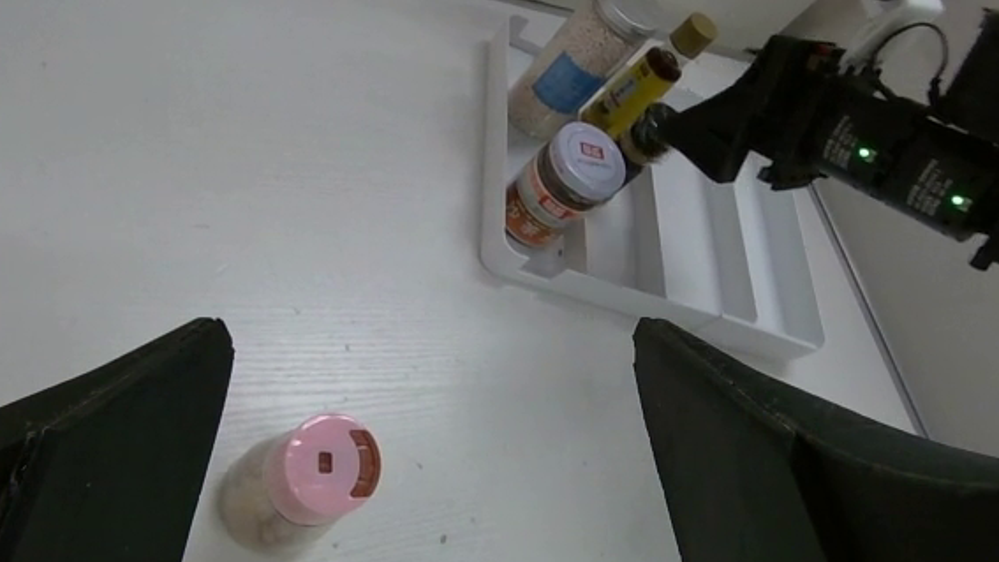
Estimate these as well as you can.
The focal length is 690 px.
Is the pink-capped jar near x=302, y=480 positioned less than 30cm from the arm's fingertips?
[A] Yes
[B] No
[A] Yes
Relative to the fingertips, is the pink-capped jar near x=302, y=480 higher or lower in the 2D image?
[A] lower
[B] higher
[A] lower
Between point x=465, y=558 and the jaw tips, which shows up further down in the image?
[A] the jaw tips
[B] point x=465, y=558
[B] point x=465, y=558
